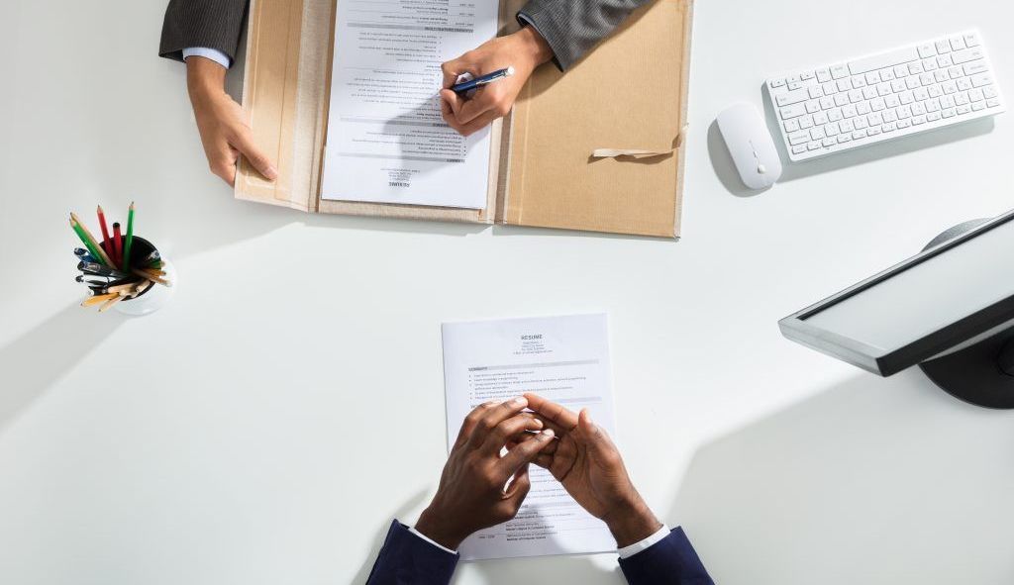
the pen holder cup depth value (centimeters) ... 98.9
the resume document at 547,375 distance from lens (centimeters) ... 102.2
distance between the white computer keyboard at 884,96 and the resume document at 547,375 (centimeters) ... 53.7
